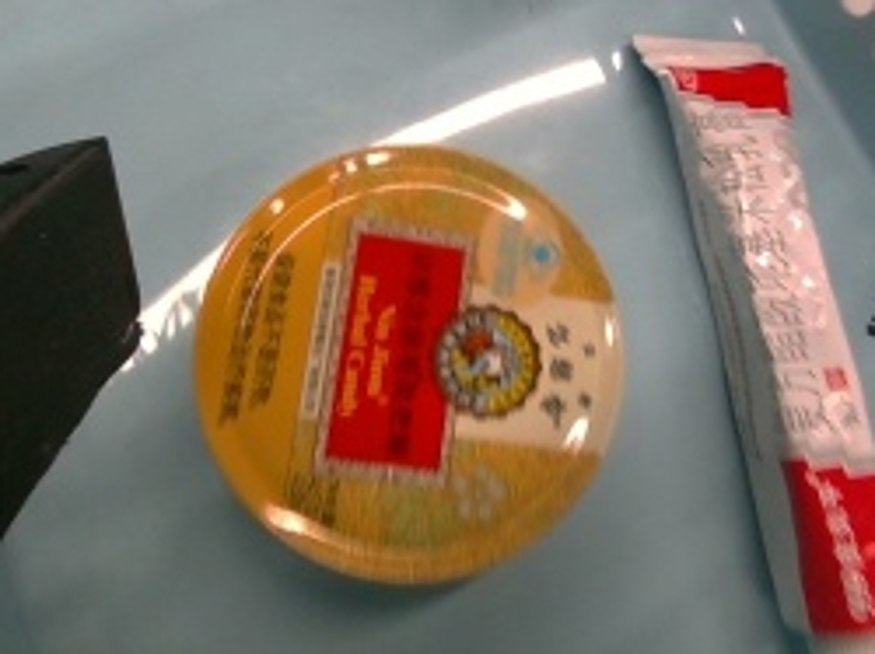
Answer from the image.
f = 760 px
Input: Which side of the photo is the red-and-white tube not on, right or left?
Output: left
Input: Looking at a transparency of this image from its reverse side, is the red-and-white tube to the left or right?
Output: left
